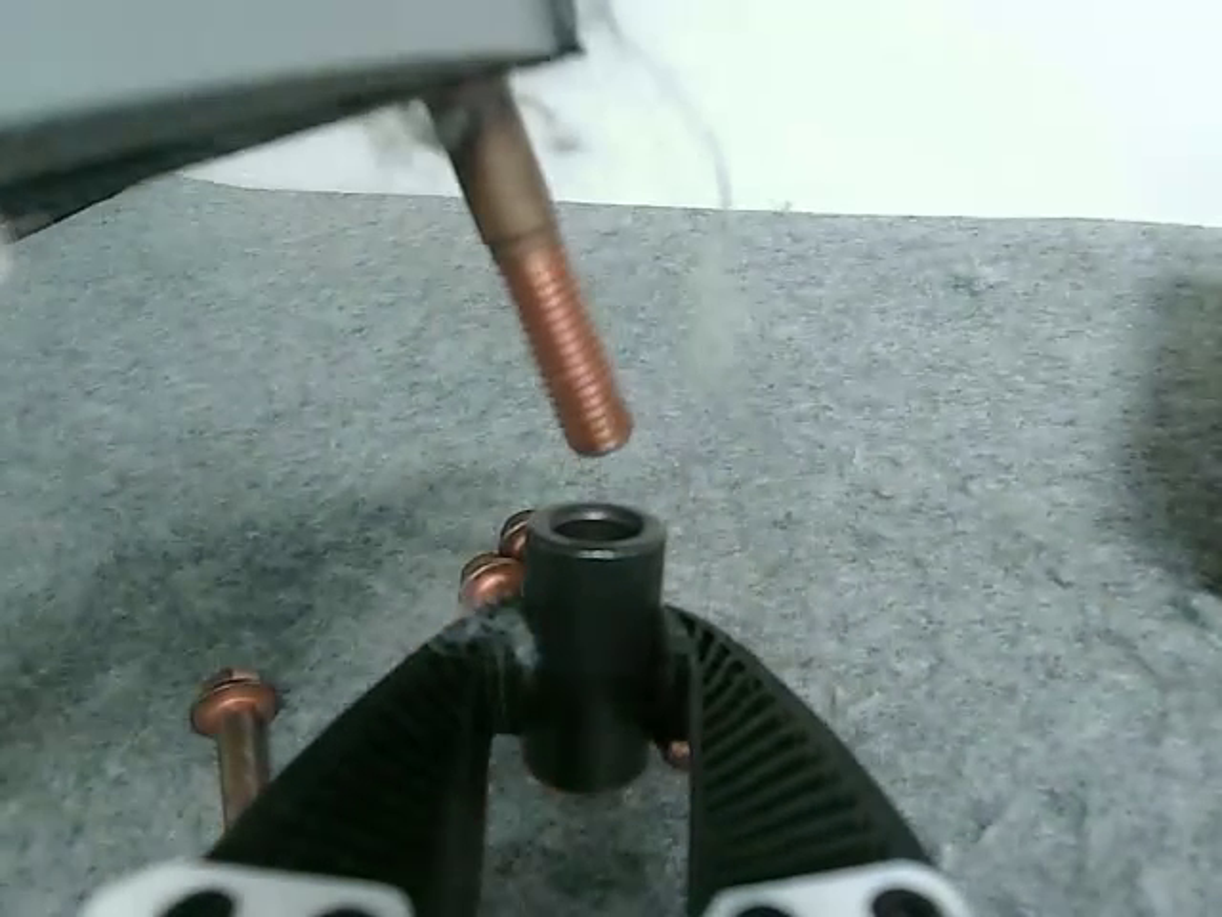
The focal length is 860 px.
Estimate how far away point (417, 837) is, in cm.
8.2
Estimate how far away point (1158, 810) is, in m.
0.176
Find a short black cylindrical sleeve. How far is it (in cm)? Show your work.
Position in the image: (594, 619)
Edge pixels: (590, 792), (594, 503)
Size in the image = sqrt((594 - 590)^2 + (792 - 503)^2) = 289 px
True size ≈ 3.8 cm
Distance from the camera = focal length * true size / size in the image = 860 * 3.8 / 289 = 11.3 cm
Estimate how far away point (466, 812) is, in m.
0.090
